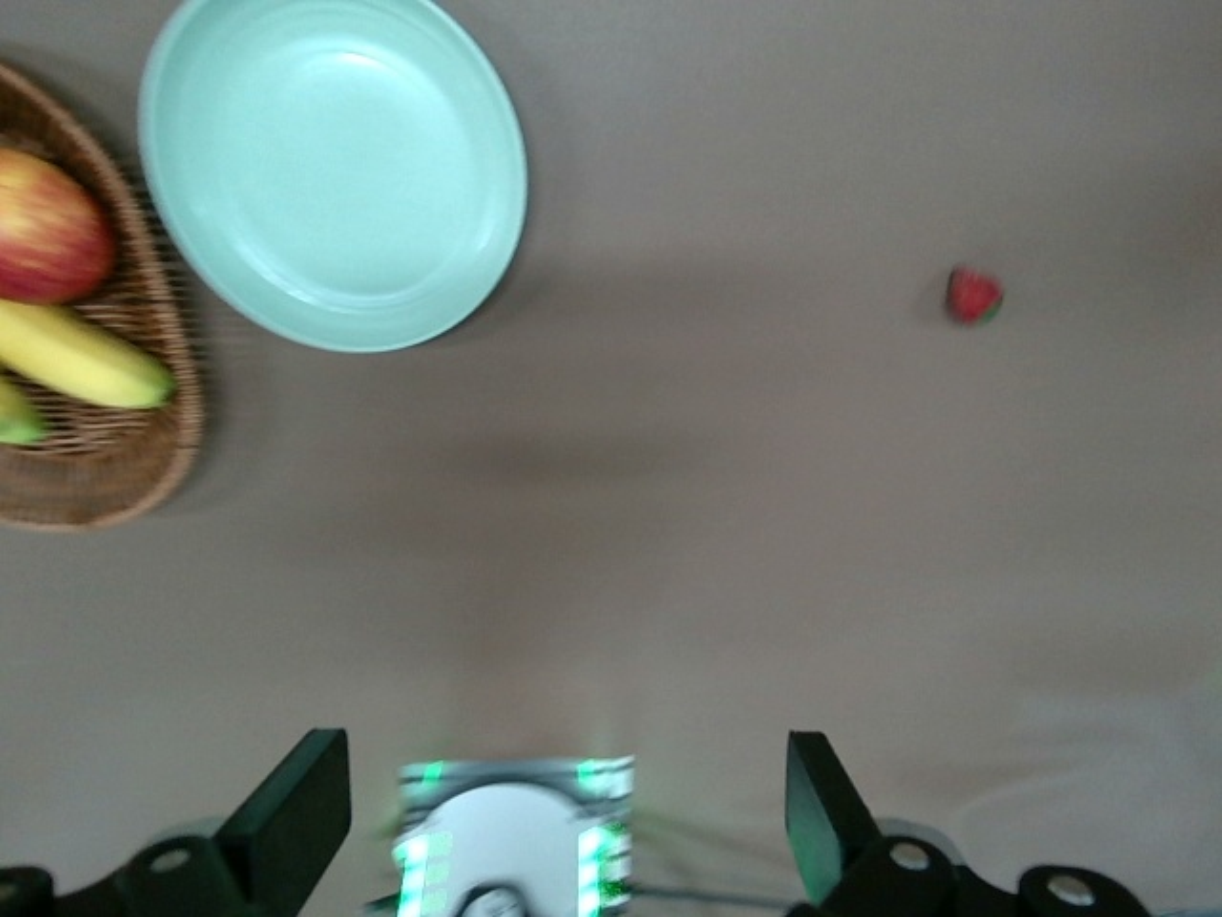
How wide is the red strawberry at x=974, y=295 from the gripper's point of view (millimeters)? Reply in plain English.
The physical width of the red strawberry at x=974, y=295 comes out to 34 mm.

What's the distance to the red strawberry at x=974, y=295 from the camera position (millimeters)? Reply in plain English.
The range from the camera to the red strawberry at x=974, y=295 is 460 mm.

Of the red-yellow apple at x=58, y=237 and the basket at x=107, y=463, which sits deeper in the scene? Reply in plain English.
Comparing the basket at x=107, y=463 and the red-yellow apple at x=58, y=237, the more distant object is the basket.

